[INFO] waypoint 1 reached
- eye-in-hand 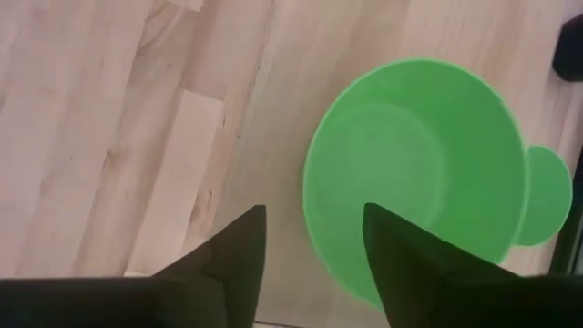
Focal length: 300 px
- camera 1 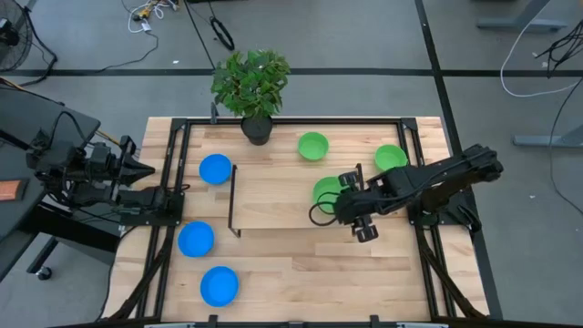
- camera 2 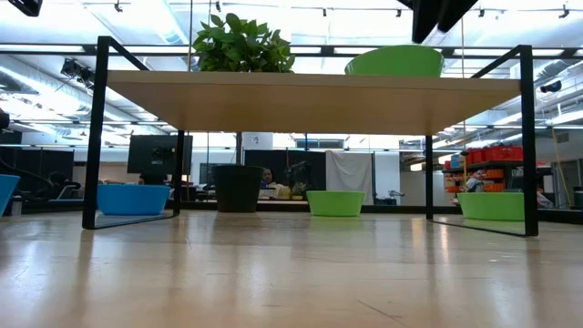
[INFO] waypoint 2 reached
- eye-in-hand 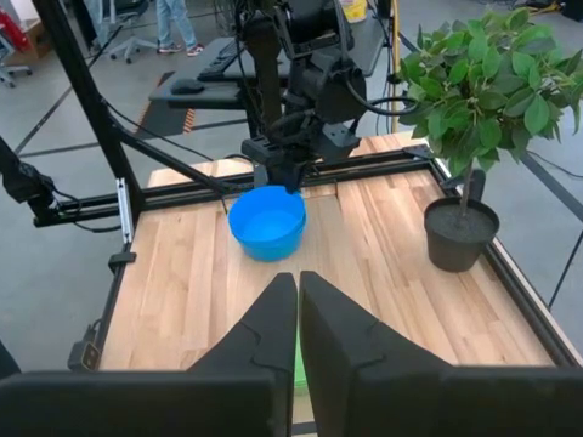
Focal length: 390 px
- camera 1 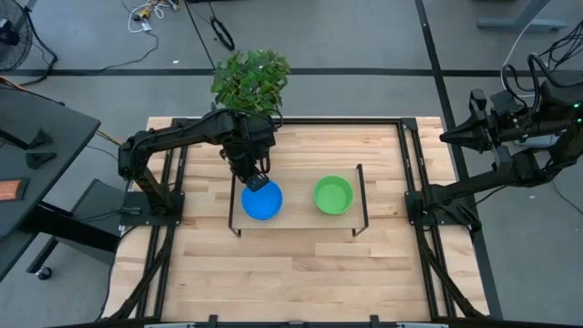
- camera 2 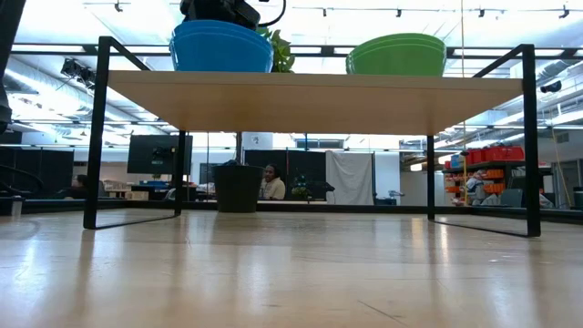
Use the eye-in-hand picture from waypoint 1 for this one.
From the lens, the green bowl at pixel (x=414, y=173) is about 185 millimetres away.
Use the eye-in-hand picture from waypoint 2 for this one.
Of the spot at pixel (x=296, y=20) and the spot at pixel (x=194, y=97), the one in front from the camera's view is the spot at pixel (x=296, y=20).
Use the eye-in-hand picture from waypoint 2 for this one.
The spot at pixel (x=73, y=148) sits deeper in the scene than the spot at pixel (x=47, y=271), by 935 millimetres.
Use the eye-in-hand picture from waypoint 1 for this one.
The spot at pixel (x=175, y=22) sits 290 millimetres from the camera.
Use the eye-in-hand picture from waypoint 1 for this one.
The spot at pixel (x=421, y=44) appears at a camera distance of 187 millimetres.
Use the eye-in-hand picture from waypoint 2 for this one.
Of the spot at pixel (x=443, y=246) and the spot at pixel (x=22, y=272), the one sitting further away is the spot at pixel (x=22, y=272).
